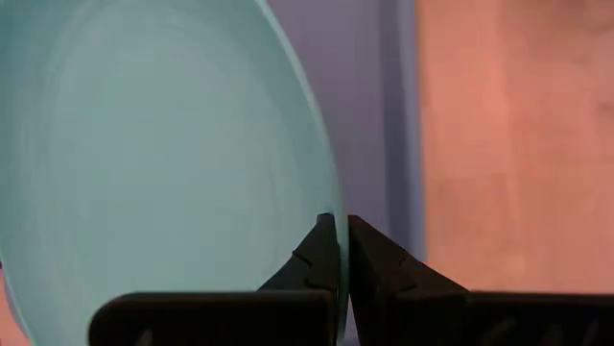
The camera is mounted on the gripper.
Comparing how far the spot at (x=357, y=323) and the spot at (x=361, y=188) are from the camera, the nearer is the spot at (x=357, y=323).
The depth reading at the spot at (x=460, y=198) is 218 millimetres.
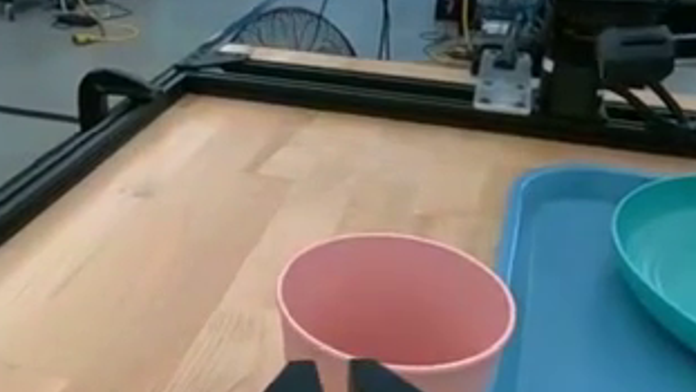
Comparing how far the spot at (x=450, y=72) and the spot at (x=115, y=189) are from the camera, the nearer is the spot at (x=115, y=189).
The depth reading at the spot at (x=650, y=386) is 384 millimetres.
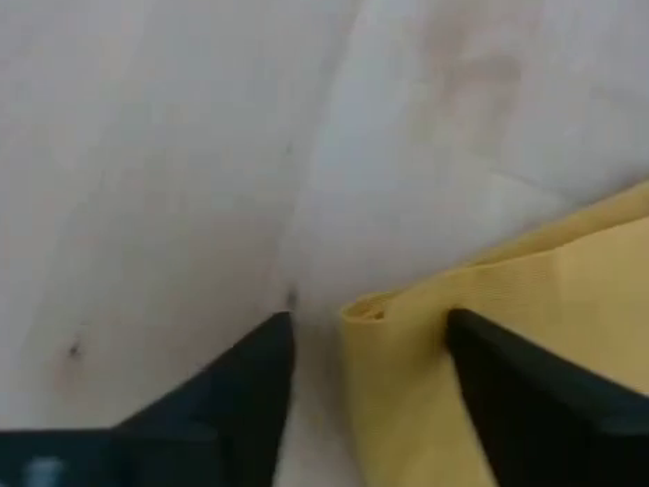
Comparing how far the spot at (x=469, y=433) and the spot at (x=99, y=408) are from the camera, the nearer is the spot at (x=99, y=408).
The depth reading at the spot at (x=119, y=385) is 88 millimetres.
